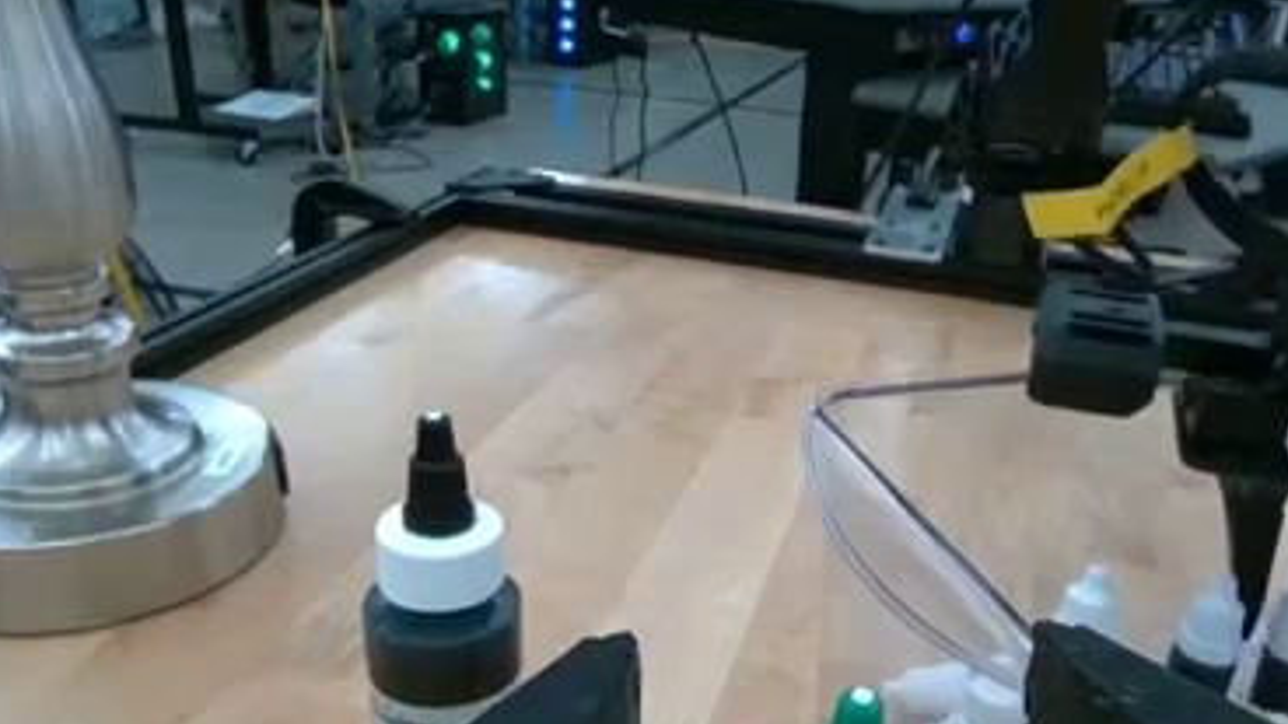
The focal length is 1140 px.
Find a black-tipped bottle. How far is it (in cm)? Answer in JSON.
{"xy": [442, 610], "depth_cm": 23.9}
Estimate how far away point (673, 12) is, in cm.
116.5
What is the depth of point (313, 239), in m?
0.695
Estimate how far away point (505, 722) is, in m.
0.083
